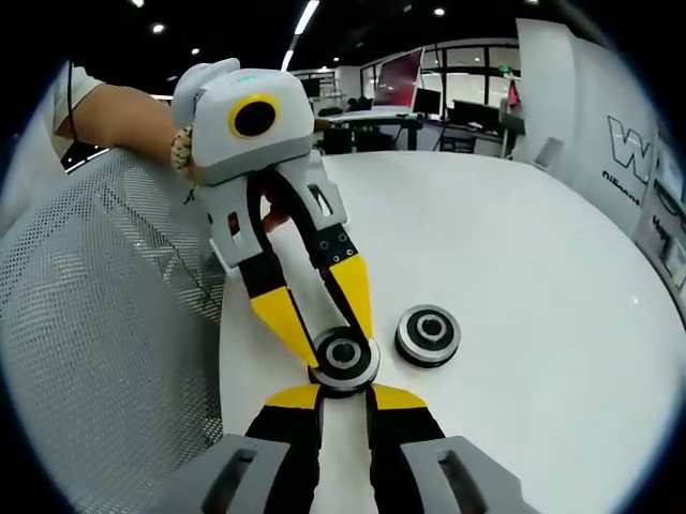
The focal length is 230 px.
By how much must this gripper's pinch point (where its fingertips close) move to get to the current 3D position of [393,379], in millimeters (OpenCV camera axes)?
(26, 5, 3)

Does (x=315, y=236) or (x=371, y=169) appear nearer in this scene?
(x=315, y=236)

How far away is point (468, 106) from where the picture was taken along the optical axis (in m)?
1.808

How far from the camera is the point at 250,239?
0.392ft

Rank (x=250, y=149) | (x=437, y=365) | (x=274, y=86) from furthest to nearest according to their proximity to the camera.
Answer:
(x=437, y=365)
(x=250, y=149)
(x=274, y=86)

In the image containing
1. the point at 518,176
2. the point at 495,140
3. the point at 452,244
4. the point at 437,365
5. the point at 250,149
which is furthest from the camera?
the point at 495,140

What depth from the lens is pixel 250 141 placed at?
10.1 centimetres

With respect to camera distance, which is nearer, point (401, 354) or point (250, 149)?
point (250, 149)

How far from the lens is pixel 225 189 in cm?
12.1

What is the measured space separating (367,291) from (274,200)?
3.97 inches

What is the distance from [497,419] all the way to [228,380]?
18.0 centimetres

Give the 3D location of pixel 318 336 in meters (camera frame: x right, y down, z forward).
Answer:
(-0.016, 0.039, 0.134)

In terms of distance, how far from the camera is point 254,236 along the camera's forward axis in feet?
0.394

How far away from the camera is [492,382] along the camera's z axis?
117 millimetres

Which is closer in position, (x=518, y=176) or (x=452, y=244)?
(x=452, y=244)

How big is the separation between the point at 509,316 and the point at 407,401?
0.132 m

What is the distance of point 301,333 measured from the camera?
0.373 feet

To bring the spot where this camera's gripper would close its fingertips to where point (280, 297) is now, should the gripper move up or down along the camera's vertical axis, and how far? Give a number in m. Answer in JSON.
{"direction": "up", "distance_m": 0.049}

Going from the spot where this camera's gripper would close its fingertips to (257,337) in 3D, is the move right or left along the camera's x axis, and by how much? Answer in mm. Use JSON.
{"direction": "left", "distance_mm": 68}

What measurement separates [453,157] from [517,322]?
56.4 cm

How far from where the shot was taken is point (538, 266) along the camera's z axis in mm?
197

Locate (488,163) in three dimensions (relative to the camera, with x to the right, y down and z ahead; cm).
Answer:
(44.5, -34.3, 54.3)

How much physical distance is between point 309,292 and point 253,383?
86mm

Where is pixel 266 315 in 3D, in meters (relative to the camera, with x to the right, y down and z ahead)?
(-0.041, 0.022, 0.112)

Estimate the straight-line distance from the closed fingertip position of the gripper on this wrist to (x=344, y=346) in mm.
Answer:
20

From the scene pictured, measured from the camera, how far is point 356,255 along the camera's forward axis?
0.127 metres

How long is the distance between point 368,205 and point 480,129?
7.025 feet
